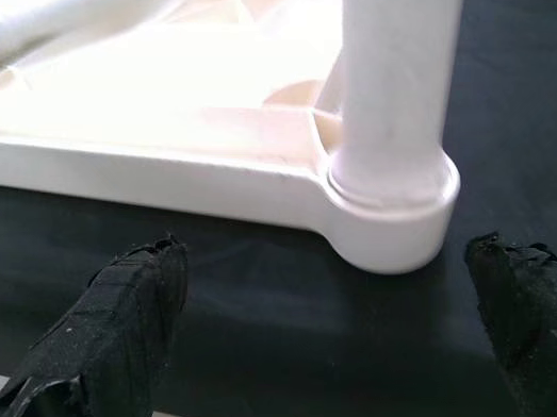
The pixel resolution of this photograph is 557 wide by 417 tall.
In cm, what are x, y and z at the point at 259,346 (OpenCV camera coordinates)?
(-0.8, 5.6, 17.6)

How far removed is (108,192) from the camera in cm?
22.5

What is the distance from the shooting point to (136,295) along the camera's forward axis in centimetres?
7.6

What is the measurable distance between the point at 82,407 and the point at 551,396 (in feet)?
0.24

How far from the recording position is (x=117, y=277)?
0.08 meters

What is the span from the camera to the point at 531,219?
192 mm

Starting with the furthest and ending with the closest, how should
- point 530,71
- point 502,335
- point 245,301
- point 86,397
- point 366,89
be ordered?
1. point 530,71
2. point 245,301
3. point 366,89
4. point 502,335
5. point 86,397

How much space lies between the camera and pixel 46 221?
0.23 m

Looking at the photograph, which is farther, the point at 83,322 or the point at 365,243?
the point at 365,243

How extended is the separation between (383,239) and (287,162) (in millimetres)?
65

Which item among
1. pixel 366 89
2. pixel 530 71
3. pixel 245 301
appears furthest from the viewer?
pixel 530 71

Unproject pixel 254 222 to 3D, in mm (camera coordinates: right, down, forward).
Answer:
(-11, 7, 197)

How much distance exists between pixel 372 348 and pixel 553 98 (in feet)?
0.71

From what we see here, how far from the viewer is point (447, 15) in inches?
4.69

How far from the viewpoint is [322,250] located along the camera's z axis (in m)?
0.19

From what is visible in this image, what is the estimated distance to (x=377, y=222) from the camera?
0.539 feet

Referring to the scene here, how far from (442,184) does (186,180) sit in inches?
4.47

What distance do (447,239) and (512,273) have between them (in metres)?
0.11

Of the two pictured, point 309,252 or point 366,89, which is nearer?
point 366,89

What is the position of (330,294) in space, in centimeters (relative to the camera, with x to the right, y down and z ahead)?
(2.2, 3.6, 18.1)

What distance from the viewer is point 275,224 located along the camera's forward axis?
195 millimetres

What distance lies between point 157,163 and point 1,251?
0.325 ft

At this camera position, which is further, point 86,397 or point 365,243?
point 365,243
